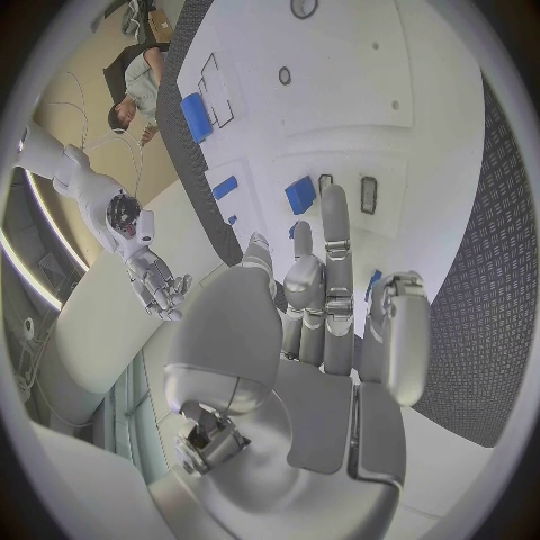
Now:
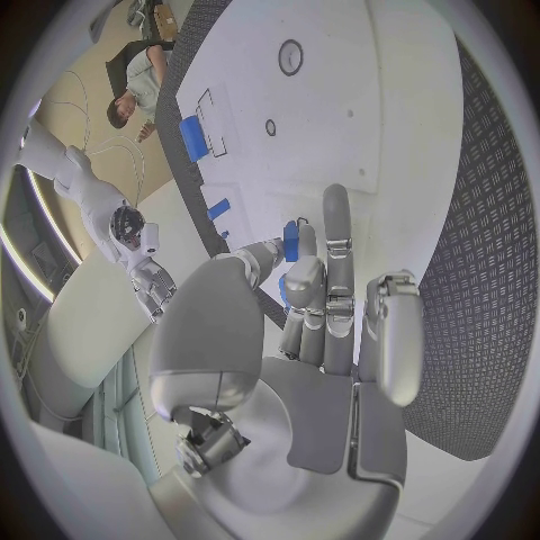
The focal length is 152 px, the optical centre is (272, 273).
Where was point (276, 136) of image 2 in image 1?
[291, 84]
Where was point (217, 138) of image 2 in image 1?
[223, 104]
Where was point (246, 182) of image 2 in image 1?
[256, 151]
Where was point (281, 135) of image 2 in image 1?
[297, 83]
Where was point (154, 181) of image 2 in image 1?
[158, 183]
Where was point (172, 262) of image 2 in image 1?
[179, 263]
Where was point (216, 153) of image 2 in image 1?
[221, 123]
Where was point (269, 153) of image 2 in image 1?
[283, 106]
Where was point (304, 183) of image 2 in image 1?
[325, 134]
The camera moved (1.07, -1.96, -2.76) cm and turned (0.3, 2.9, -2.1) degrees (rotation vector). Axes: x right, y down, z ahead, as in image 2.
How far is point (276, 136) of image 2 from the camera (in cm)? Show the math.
Match in image 1: (291, 84)
Lens distortion: too large to triangulate
Estimated depth: about 10.9 cm
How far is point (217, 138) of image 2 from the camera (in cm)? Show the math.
Match in image 1: (223, 104)
Lens distortion: too large to triangulate
Estimated depth: about 14.6 cm
